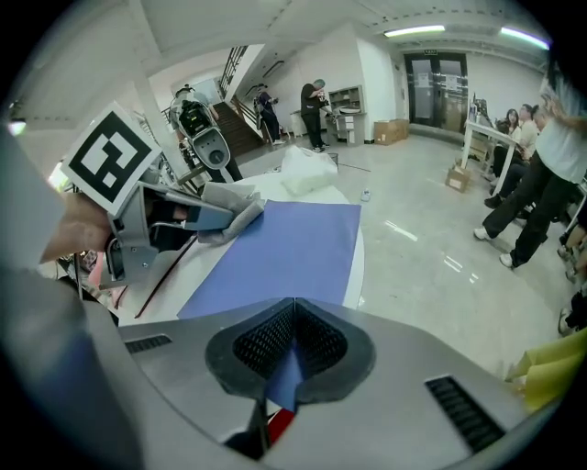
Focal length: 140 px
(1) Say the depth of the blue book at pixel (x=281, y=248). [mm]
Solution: 158 mm
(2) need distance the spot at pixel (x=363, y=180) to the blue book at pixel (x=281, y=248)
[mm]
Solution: 1703 mm
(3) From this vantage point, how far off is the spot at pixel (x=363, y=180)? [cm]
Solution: 151.2 cm
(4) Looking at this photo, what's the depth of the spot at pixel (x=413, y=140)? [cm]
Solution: 236.2 cm
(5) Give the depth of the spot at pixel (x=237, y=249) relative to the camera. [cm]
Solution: 17.5 cm
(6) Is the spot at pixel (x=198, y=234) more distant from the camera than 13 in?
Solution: no
